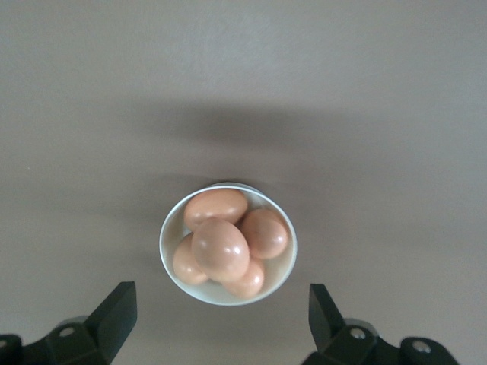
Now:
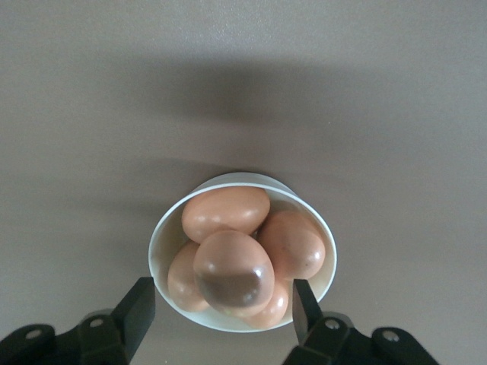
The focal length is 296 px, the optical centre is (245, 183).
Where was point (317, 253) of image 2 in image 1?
[280, 236]
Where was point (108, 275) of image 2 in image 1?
[125, 267]
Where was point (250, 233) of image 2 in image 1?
[233, 223]
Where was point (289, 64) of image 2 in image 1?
[257, 105]
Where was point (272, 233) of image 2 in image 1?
[248, 223]
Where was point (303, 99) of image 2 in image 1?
[268, 129]
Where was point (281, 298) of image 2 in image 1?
[257, 273]
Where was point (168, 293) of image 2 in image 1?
[173, 272]
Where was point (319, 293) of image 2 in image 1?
[286, 269]
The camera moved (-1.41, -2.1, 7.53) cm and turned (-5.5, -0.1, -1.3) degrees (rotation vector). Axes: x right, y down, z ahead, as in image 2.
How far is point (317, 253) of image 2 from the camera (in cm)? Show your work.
In image 1: (280, 236)
Lens distortion: small
With the camera's turn undone = (280, 236) rotated by (5.5, 0.1, 1.3) degrees = (279, 208)
Disparity in y = 208 - 253 = -45 px
Pixels from centre = 208 - 183 = 25 px
Depth = (focal length × move down - pixels from centre × move ahead) / disparity = (296 × (-2.1) - 25 × 7.53) / (-45) = (-621.6 - 188.25) / (-45) = -809.85 / (-45) = 18.0 cm
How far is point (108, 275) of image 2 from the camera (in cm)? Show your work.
In image 1: (125, 267)
Lens distortion: small
With the camera's turn undone = (125, 267) rotated by (5.5, 0.1, 1.3) degrees = (127, 234)
Disparity in y = 234 - 275 = -41 px
Pixels from centre = 234 - 183 = 51 px
Depth = (focal length × move down - pixels from centre × move ahead) / disparity = (296 × (-2.1) - 51 × 7.53) / (-41) = (-621.6 - 384.03) / (-41) = -1005.63 / (-41) = 24.5 cm
